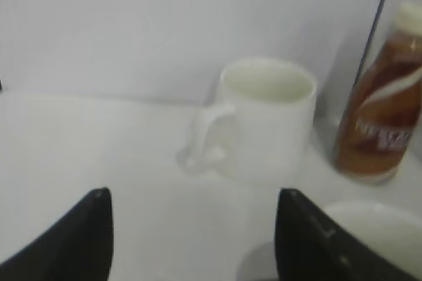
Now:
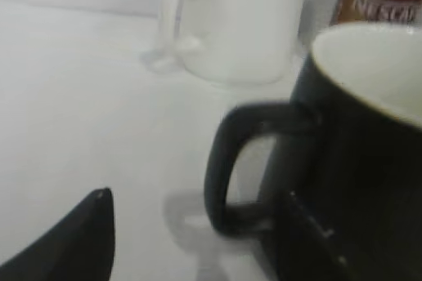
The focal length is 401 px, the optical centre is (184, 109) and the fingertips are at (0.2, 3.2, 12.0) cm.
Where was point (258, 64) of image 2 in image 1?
[273, 170]
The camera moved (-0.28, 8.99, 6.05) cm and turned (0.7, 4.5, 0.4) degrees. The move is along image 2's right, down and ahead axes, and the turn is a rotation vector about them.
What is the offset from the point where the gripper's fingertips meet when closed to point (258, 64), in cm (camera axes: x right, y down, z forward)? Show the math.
In image 1: (273, 170)
Lens distortion: small
With the camera's turn undone = (273, 170) rotated by (-0.7, -4.5, -0.4) degrees = (241, 174)
Shift in y = 174 − 64 = 110 px
Pixels from centre = 174 − 109 = 65 px
Depth = (focal length × move down − pixels from centre × move ahead) / shift = (401 × 8.99 − 65 × 6.05) / 110 = (3604.99 − 393.25) / 110 = 3211.74 / 110 = 29.2 cm
Right of the camera = (x − centre x) × depth / focal length = (258 − 184) × 29.2 / 401 = 5.4 cm
Down from the camera = (y − centre y) × depth / focal length = (64 − 109) × 29.2 / 401 = -3.3 cm
Offset = (right, down, depth) − fingertips = (5.4, -3.3, 29.2) − (0.2, 3.2, 12.0) = (5.2, -6.5, 17.2) cm
Is that point where the fingertips would close? no
